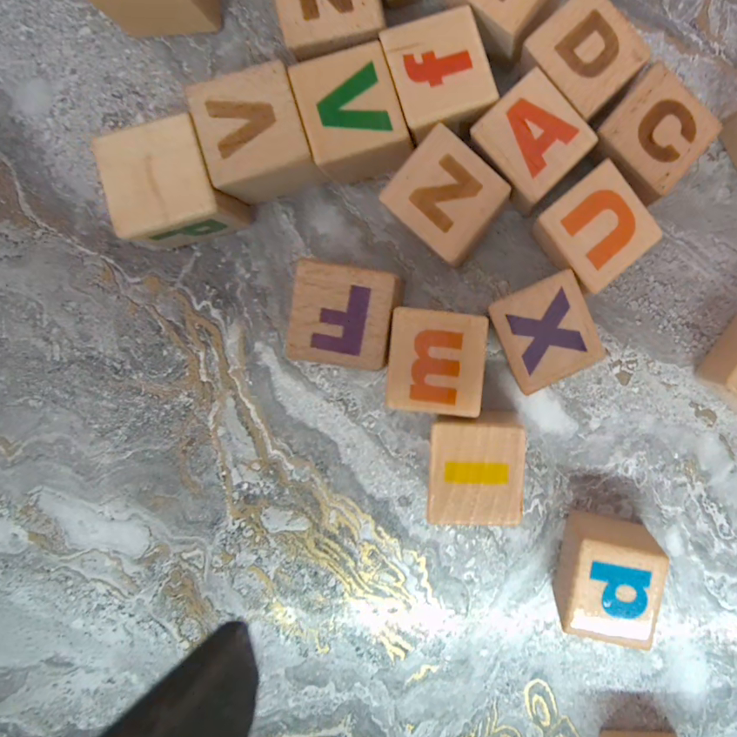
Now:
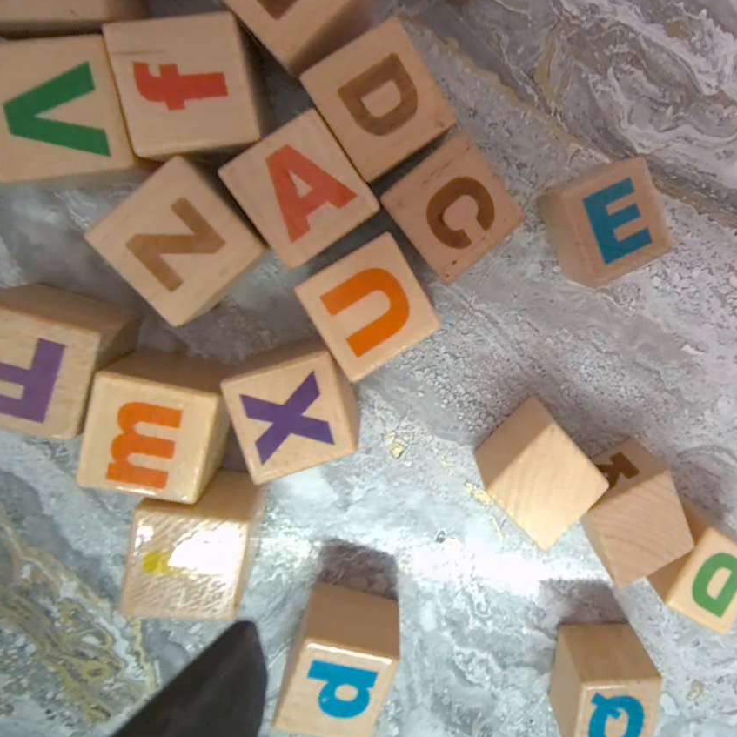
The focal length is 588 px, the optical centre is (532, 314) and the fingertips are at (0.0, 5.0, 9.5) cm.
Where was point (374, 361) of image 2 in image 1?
[610, 274]
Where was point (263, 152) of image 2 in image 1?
[503, 107]
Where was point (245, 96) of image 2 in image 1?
[485, 66]
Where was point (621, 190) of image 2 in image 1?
out of view
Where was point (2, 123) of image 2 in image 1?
[316, 118]
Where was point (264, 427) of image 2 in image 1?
[528, 342]
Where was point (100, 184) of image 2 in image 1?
[367, 176]
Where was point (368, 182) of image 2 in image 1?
[587, 119]
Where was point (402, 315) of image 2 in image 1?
[629, 228]
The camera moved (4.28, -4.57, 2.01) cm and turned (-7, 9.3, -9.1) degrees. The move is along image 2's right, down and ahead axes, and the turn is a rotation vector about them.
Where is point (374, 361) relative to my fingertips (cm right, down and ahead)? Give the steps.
Same point in image 1: (610, 274)
Lens distortion: small
Corrected for the turn = (610, 274) rotated by (7, -9.3, 9.1) degrees = (526, 207)
Parallax in y = 207 − 361 = -154 px
Pixels from centre = 207 − 314 = -107 px
Depth = (focal length × move down − pixels from centre × move ahead) / parallax = (588 × (-4.57) − (-107) × 2.01) / (-154) = (-2687.16 − (-215.07)) / (-154) = -2472.09 / (-154) = 16.1 cm
Right of the camera = (x − centre x) × depth / focal length = (374 − 532) × 16.1 / 588 = -4.3 cm
Down from the camera = (y − centre y) × depth / focal length = (361 − 314) × 16.1 / 588 = 1.3 cm
Offset = (right, down, depth) − fingertips = (-4.3, 1.3, 16.1) − (0.0, 5.0, 9.5) = (-4.3, -3.7, 6.6) cm
Is that point where the fingertips would close? no
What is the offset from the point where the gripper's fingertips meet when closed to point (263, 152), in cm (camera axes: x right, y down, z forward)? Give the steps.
Same point in image 1: (503, 107)
Lens distortion: small
Corrected for the turn = (503, 107) rotated by (7, -9.3, 9.1) degrees = (444, 8)
Parallax in x = 444 − 263 = 181 px
Pixels from centre = 444 − 532 = -88 px
Depth = (focal length × move right − pixels from centre × move ahead) / parallax = (588 × 4.28 − (-88) × 2.01) / 181 = (2516.64 − (-176.88)) / 181 = 2693.52 / 181 = 14.9 cm
Right of the camera ≈ -6.8 cm
Down from the camera ≈ -3.8 cm
Offset = (right, down, depth) − fingertips = (-6.8, -3.8, 14.9) − (0.0, 5.0, 9.5) = (-6.8, -8.8, 5.4) cm
Is that point where the fingertips would close? no
